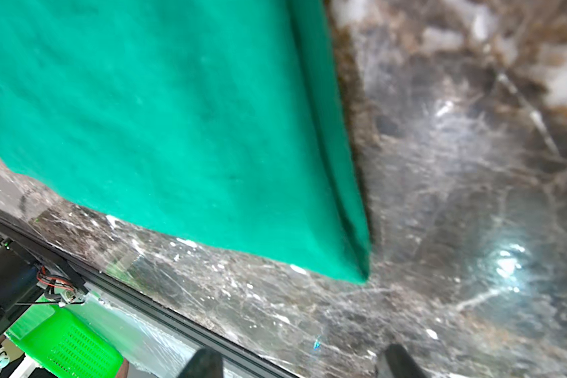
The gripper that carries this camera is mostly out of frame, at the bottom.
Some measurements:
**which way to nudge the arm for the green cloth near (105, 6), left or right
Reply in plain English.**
From what I can see, left.

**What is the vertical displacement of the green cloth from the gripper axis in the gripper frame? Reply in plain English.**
A correction of 8.5 centimeters up.

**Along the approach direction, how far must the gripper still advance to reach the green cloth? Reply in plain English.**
Roughly 2.5 centimeters.

